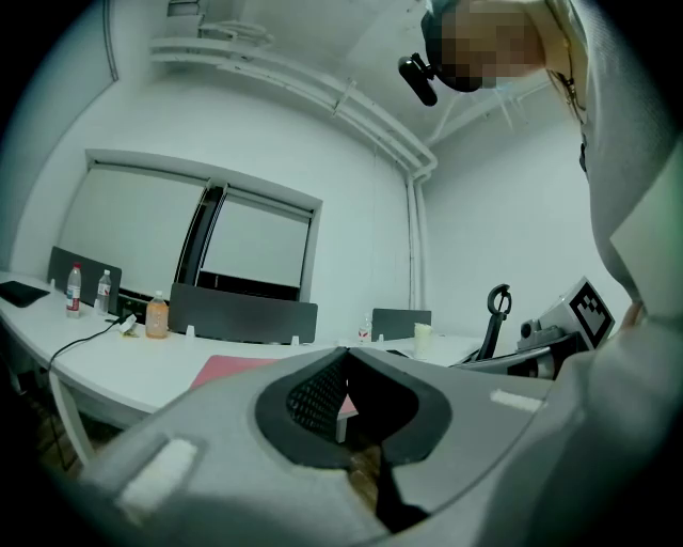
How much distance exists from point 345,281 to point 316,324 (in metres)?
0.38

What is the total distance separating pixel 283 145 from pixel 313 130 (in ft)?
1.43

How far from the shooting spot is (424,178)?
188.2cm

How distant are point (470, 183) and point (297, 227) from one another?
195.4cm

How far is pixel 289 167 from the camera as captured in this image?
1.05m

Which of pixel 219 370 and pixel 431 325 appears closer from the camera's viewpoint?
pixel 219 370

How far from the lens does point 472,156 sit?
140.7 centimetres

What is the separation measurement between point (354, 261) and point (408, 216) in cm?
105.5

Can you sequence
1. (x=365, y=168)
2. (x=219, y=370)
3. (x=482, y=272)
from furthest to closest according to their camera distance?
(x=365, y=168) > (x=482, y=272) > (x=219, y=370)

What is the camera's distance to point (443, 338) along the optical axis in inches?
49.36

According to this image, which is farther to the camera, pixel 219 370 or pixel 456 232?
pixel 456 232

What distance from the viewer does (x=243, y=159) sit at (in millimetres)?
866

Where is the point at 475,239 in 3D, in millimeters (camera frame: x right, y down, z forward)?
(1351, -311, 1363)

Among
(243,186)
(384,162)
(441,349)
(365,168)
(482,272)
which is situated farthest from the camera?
(384,162)

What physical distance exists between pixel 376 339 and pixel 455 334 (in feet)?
3.00

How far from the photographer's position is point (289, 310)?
843 mm

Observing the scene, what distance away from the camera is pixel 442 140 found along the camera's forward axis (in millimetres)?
1777

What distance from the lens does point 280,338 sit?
2.627 ft

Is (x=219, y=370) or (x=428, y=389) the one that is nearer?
(x=428, y=389)

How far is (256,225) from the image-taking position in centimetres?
105.6

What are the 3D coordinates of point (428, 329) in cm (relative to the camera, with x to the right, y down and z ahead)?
(44.2, 30.8, 75.1)

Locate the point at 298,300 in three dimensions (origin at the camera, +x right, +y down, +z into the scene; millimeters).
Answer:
(-334, 227, 1164)

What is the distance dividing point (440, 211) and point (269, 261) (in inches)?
76.83
